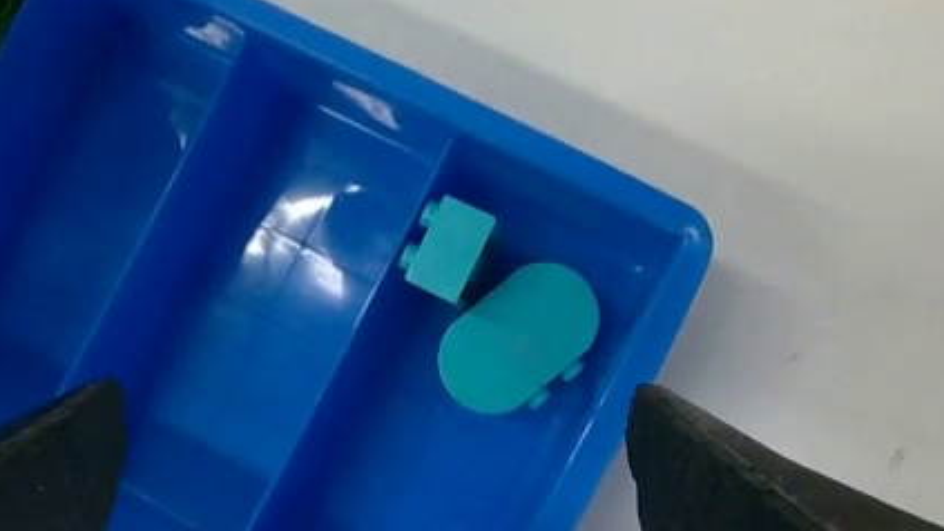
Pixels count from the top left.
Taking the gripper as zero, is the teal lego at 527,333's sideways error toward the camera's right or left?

right

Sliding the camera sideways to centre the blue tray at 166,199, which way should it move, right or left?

left

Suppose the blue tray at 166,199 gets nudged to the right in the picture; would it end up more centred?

yes

